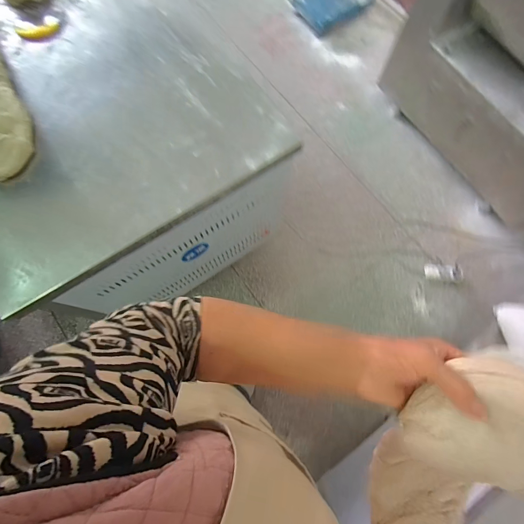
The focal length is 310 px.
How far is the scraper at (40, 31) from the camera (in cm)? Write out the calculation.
Edge pixels: (17, 34), (60, 28)
Physical size ~ 12.6 cm
Apparent size = sqrt((60 - 17)**2 + (34 - 28)**2) = 43 px
Depth = focal length * physical size / apparent size = 310 * 12.6 / 43 = 90.8 cm
